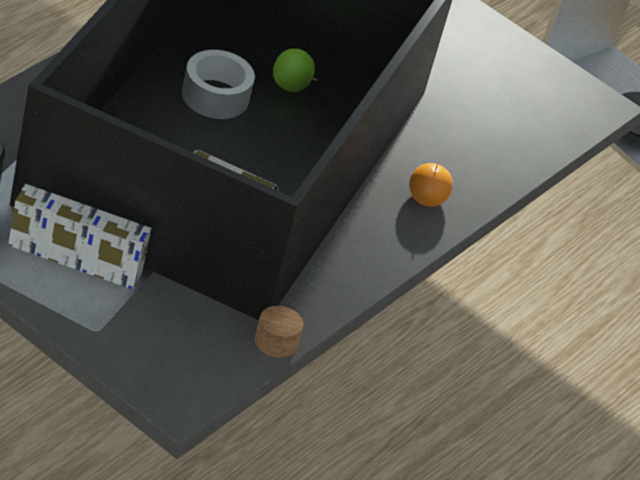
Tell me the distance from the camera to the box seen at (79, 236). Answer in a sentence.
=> It's about 3.35 metres away.
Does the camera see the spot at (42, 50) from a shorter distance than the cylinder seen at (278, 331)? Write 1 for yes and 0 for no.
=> 0
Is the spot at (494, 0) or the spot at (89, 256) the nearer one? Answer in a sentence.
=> The spot at (89, 256) is the nearer one.
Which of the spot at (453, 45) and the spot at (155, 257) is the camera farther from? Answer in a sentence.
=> The spot at (453, 45) is more distant.
